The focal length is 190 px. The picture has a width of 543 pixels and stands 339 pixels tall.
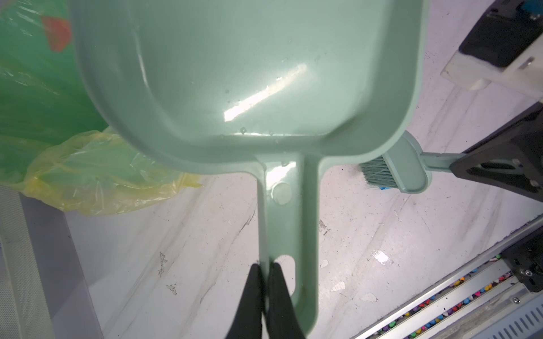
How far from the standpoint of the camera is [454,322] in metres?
0.346

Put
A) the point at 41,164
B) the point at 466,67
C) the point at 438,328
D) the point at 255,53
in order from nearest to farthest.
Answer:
the point at 255,53 < the point at 466,67 < the point at 41,164 < the point at 438,328

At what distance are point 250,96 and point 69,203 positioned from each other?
0.245 meters

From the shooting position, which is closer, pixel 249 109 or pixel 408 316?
pixel 249 109

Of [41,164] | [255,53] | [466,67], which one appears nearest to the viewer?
[255,53]

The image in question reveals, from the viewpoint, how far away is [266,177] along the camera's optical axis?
0.084 m

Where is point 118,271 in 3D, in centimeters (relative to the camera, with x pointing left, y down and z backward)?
(33.1, 21.8, -42.5)

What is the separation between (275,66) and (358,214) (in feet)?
1.230

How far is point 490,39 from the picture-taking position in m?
0.123

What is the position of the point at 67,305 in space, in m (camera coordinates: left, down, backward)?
(0.430, 0.280, -0.411)

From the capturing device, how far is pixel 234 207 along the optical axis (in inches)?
16.49

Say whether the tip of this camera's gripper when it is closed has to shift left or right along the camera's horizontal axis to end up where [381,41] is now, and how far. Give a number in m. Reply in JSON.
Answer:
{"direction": "right", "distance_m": 0.059}

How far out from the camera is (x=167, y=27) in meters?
0.077

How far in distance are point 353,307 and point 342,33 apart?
0.432 metres

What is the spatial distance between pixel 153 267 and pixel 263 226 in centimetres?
45.0

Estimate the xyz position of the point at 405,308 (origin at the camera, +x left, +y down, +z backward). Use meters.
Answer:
(-0.260, 0.247, -0.356)

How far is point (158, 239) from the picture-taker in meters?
0.426

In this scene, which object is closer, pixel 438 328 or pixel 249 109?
pixel 249 109

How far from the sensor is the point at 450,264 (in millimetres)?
358

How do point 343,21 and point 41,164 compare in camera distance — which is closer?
point 343,21

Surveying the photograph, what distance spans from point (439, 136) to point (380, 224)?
8.37 inches

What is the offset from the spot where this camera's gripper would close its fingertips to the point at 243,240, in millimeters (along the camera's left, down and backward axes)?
(49, 94, -312)

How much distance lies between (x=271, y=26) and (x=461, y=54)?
14.9 cm

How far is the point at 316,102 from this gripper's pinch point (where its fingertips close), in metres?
0.087

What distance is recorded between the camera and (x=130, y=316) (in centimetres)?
40.7

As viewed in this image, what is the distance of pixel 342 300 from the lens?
0.367 meters

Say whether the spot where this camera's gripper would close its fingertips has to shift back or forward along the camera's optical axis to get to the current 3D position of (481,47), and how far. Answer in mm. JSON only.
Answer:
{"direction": "forward", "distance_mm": 34}
